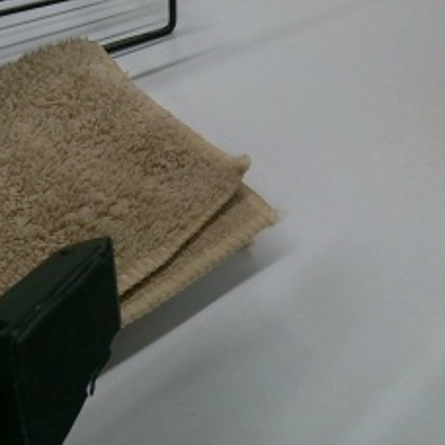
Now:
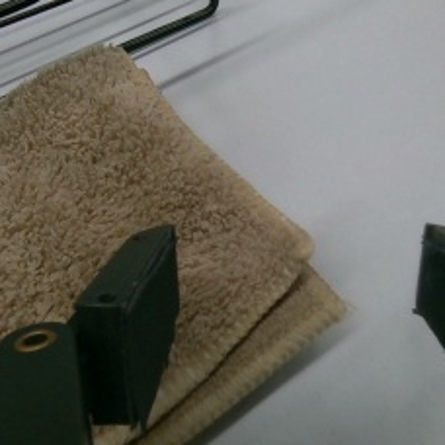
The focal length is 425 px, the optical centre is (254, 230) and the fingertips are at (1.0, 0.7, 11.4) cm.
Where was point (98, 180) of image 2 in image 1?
[73, 130]
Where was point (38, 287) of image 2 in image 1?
[18, 205]
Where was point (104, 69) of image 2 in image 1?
[80, 53]
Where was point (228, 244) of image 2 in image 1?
[182, 176]
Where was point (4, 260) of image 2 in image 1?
out of view
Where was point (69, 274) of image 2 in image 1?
[46, 195]
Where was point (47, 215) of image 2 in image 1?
[29, 153]
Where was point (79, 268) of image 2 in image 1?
[55, 191]
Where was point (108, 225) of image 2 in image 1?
[81, 161]
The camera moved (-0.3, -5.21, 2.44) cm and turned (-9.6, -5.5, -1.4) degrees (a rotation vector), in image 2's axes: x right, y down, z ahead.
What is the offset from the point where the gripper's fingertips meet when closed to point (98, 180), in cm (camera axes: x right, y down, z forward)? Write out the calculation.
Match in image 1: (73, 130)
Lens distortion: small
Corrected for the turn = (73, 130) rotated by (9.6, 5.5, 1.4) degrees = (114, 52)
Shift in y = 52 - 180 = -128 px
Pixels from centre = 52 - 230 = -178 px
Depth = (focal length × move down - pixels from centre × move ahead) / shift = (425 × (-5.21) - (-178) × 2.44) / (-128) = (-2214.25 - (-434.32)) / (-128) = -1779.93 / (-128) = 13.9 cm
Right of the camera = (x - centre x) × depth / focal length = (98 - 254) × 13.9 / 425 = -5.1 cm
Down from the camera = (y - centre y) × depth / focal length = (180 - 230) × 13.9 / 425 = -1.6 cm
Offset = (right, down, depth) - fingertips = (-5.1, -1.6, 13.9) - (1.0, 0.7, 11.4) = (-6.1, -2.3, 2.5) cm
Between the fingers? no
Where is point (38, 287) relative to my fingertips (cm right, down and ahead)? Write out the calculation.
Match in image 1: (18, 205)
Lens distortion: small
Corrected for the turn = (18, 205) rotated by (9.6, 5.5, 1.4) degrees = (65, 130)
Shift in y = 130 - 287 = -157 px
Pixels from centre = 130 - 230 = -100 px
Depth = (focal length × move down - pixels from centre × move ahead) / shift = (425 × (-5.21) - (-100) × 2.44) / (-157) = (-2214.25 - (-244)) / (-157) = -1970.25 / (-157) = 12.5 cm
Right of the camera = (x - centre x) × depth / focal length = (38 - 254) × 12.5 / 425 = -6.4 cm
Down from the camera = (y - centre y) × depth / focal length = (287 - 230) × 12.5 / 425 = 1.7 cm
Offset = (right, down, depth) - fingertips = (-6.4, 1.7, 12.5) - (1.0, 0.7, 11.4) = (-7.4, 1.0, 1.1) cm
Between the fingers? no
